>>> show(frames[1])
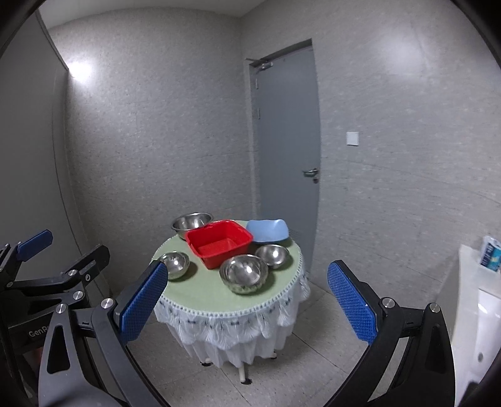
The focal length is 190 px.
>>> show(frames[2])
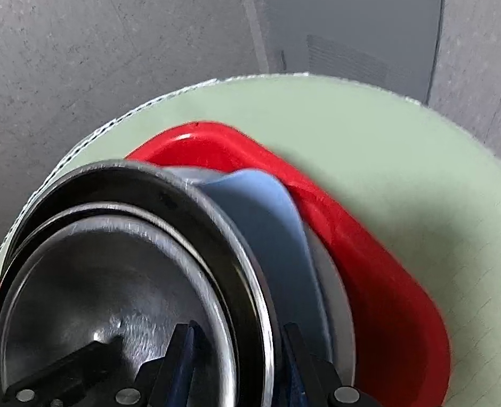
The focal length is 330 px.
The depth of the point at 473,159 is 0.23 m.
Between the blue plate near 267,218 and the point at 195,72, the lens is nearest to the blue plate near 267,218.
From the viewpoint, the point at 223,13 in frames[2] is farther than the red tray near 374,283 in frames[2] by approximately 1.20 m.
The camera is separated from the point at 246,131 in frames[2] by 0.30 m.
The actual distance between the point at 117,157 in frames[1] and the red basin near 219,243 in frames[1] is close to 1.34 m.
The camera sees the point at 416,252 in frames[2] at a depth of 0.21 m.
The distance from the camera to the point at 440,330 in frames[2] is 0.11 m.
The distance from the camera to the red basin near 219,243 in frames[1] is 0.78 m.
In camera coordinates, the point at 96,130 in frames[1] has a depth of 1.18 m.
